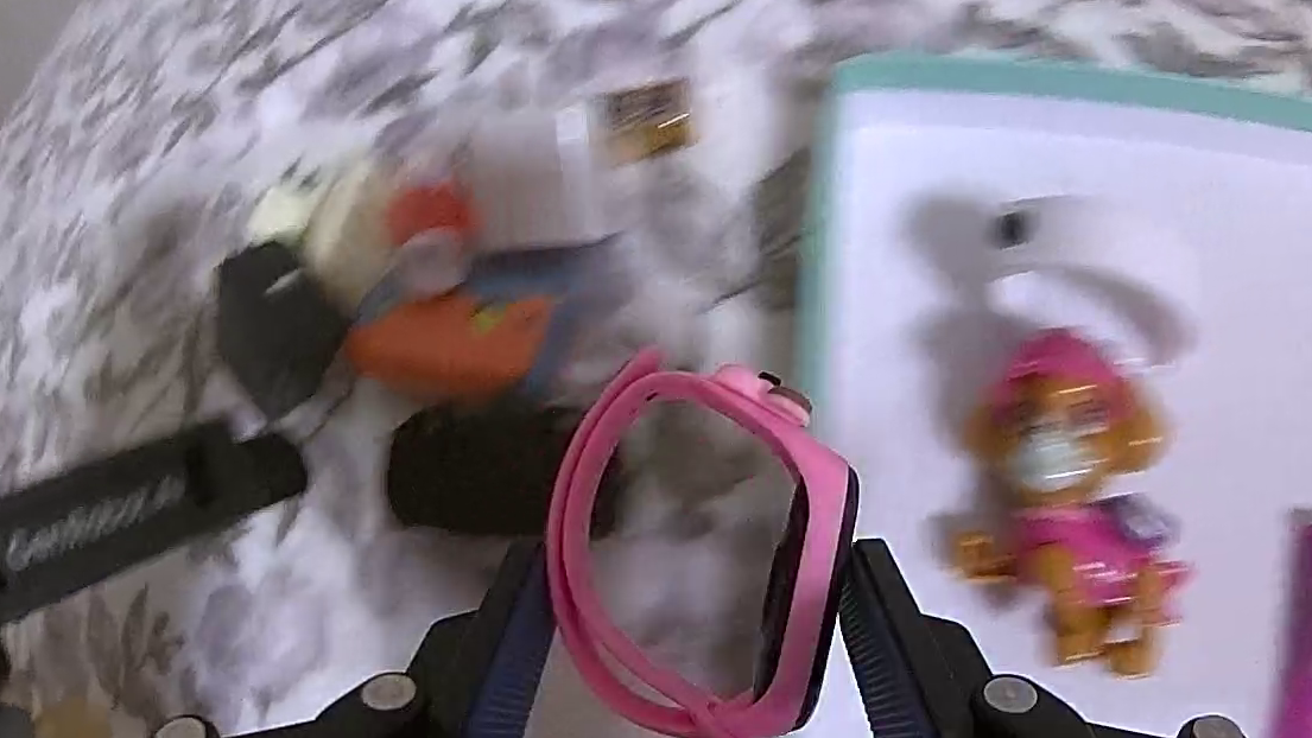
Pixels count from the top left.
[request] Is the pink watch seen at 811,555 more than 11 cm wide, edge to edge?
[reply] No.
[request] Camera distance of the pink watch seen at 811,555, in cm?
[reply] Estimated at 10.9 cm.
